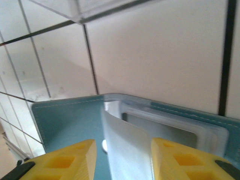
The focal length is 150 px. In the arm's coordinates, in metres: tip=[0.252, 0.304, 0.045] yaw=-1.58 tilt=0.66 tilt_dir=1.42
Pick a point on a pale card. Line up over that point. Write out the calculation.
Pale card: at (125, 133)
Spot straight below the gripper: (134, 136)
Offset right in the picture ≈ -0.007 m
Offset up in the picture ≈ -0.001 m
Picture right, in the arm's axes = (cos(yaw), sin(yaw)) = (cos(-1.58), sin(-1.58)) = (-0.009, -1.000)
Picture up, in the arm's axes = (-sin(yaw), cos(yaw)) = (1.000, -0.009)
Move = offset right · picture right + offset up · picture up = -0.007 · (-0.009, -1.000) + (-0.001) · (1.000, -0.009) = (-0.001, 0.007) m
Goal = tip + move = (0.252, 0.304) + (-0.001, 0.007) = (0.251, 0.311) m
Length of the move = √((-0.001)² + 0.007²) = 0.007 m
Lined up already (within 0.02 m)? 0.007 < 0.02, so yes
